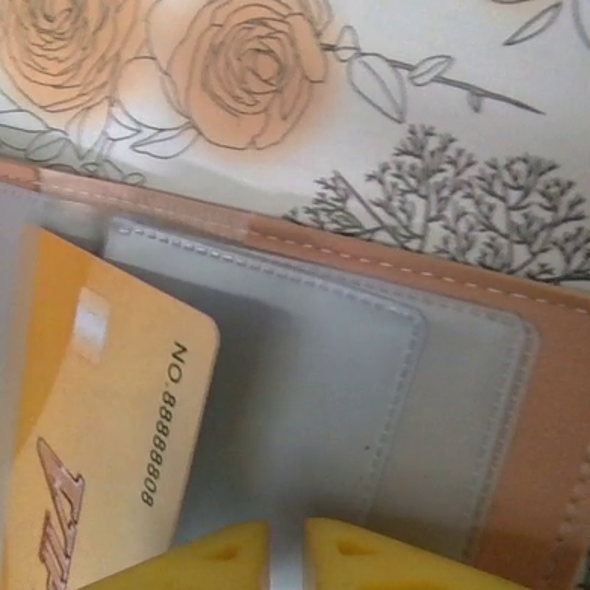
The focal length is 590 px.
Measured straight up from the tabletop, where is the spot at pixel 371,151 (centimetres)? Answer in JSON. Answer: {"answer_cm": 0.0}
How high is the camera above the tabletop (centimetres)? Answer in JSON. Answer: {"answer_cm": 8.9}
